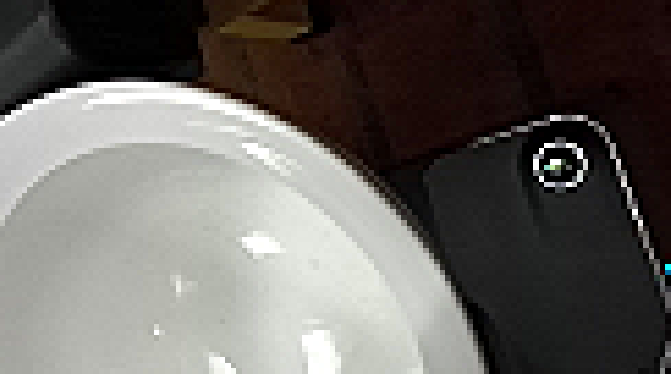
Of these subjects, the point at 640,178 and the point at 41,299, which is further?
the point at 640,178

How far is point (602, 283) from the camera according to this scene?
0.505 meters

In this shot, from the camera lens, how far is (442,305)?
0.124m

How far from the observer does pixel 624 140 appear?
21.14 inches

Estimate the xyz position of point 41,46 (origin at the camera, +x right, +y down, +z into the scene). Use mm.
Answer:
(-89, -43, 156)

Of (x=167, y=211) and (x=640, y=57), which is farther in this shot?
(x=640, y=57)

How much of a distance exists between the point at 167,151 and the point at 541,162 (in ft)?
1.525

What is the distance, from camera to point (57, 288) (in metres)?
0.169

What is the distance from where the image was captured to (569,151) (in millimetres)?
508

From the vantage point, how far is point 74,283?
0.171 metres

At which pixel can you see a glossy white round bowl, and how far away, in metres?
(167,277), 0.176 metres

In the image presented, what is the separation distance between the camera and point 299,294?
163mm

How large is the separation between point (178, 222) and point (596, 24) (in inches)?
30.00

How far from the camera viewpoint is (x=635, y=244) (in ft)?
1.572

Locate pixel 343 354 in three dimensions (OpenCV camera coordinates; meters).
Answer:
(0.003, 0.053, 0.159)

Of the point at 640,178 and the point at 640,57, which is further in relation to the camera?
the point at 640,57

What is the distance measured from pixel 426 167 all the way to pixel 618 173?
0.839ft

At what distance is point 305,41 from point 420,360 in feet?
3.296
